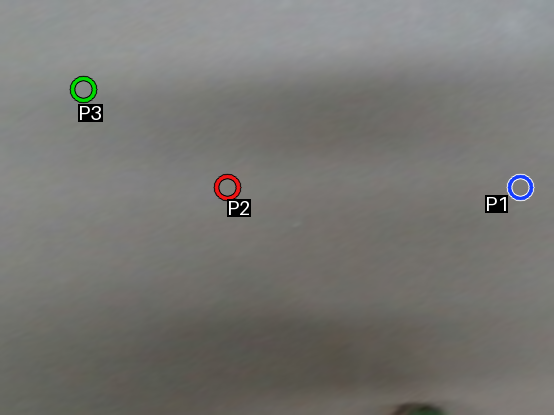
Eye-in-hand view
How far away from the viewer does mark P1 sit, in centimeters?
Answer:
32 cm or so.
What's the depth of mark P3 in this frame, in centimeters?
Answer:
Roughly 34 cm.
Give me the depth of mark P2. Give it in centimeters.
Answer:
Depth: 34 cm.
